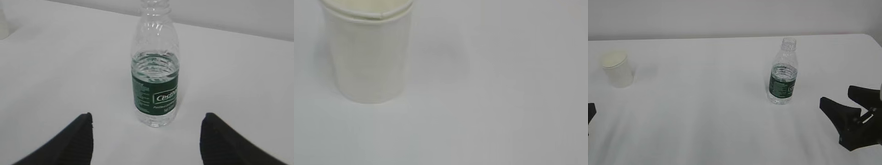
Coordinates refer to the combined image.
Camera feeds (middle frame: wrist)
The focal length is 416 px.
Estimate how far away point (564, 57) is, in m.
0.379
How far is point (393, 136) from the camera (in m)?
0.300
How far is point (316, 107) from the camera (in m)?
0.316
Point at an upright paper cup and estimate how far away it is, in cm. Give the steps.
Position in the image: (366, 30)
Opposite edges: (326, 28), (408, 35)
Apparent size = √((408 - 326)² + (35 - 28)²) = 82 px
True size ≈ 5.5 cm
Distance from the camera = focal length · true size / apparent size = 416 · 5.5 / 82 = 27.9 cm
